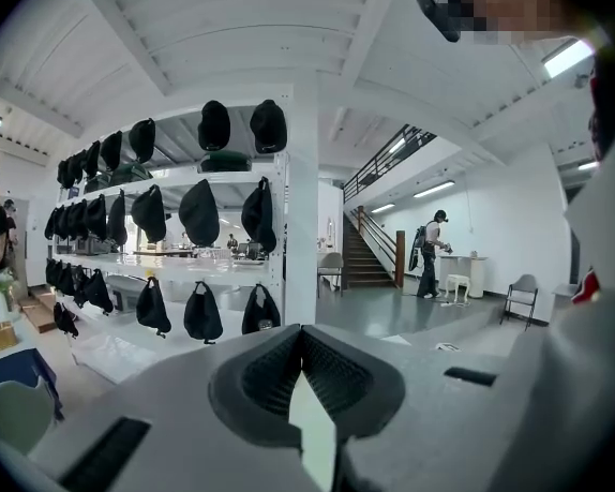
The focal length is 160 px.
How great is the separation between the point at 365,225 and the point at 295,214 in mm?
3767

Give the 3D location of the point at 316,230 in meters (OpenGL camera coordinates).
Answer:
(0.064, 0.104, -1.113)

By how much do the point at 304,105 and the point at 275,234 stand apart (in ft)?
4.008

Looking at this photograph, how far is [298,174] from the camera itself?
1077 millimetres

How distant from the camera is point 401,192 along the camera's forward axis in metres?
3.866

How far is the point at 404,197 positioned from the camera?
4.174 meters

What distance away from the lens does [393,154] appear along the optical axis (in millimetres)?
3472

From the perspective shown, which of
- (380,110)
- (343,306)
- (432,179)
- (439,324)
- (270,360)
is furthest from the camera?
(432,179)

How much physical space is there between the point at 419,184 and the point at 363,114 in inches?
84.65

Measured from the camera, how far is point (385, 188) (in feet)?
12.241

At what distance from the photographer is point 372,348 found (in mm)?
74

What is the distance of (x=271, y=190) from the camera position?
0.612m

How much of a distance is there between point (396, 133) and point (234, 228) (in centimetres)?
576.6

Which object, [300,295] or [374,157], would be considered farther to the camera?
[374,157]

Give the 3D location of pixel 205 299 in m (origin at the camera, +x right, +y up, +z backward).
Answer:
(-0.393, -0.209, -0.539)

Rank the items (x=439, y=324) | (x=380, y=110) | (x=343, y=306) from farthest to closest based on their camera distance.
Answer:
(x=343, y=306), (x=439, y=324), (x=380, y=110)

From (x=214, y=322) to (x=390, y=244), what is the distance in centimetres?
399.2

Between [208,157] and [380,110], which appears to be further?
[380,110]

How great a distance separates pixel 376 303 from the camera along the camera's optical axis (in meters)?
2.300

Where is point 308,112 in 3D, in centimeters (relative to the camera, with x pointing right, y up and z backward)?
(1.9, 109.1, -109.6)

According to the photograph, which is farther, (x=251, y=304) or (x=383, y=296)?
(x=383, y=296)

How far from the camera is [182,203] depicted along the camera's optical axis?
0.485 metres

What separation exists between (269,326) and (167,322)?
1.571 ft
